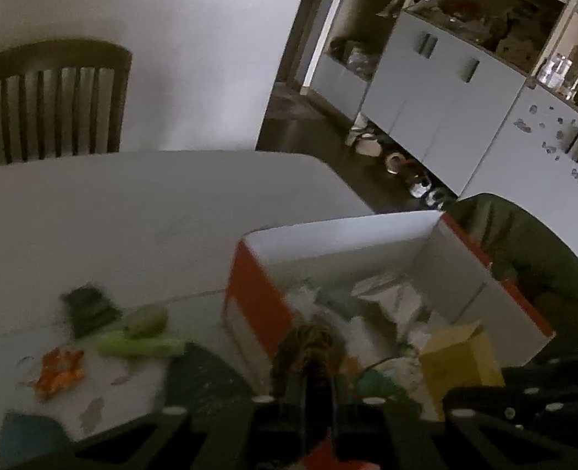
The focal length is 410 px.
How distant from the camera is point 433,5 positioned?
2.169 m

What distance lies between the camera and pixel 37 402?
0.270 meters

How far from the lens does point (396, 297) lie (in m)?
0.423

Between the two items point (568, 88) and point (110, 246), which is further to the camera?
point (568, 88)

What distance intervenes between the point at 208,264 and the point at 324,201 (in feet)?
0.752

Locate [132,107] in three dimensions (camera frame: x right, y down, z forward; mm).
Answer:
(-487, -402, 1158)

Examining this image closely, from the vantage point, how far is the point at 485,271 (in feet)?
1.382

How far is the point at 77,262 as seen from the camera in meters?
0.395

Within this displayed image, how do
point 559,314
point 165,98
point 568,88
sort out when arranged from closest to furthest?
point 559,314 < point 165,98 < point 568,88

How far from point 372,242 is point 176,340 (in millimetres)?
229

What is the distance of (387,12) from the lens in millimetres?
2311

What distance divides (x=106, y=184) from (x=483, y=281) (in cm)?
48.3

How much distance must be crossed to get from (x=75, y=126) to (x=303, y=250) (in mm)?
915

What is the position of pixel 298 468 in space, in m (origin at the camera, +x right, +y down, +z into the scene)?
(0.005, 0.188, 0.293)

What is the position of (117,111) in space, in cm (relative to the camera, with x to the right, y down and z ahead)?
(-46.2, -33.7, 99.9)

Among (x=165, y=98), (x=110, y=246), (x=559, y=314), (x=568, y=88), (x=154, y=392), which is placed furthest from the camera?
(x=568, y=88)

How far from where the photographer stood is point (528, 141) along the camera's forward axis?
1.658 m

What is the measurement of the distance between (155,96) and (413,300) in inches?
41.63

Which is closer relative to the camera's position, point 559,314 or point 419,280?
point 419,280

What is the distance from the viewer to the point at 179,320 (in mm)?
378

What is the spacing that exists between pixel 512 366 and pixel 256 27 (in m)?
1.174

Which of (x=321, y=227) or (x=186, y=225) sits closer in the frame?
(x=321, y=227)

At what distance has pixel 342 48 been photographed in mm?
2734
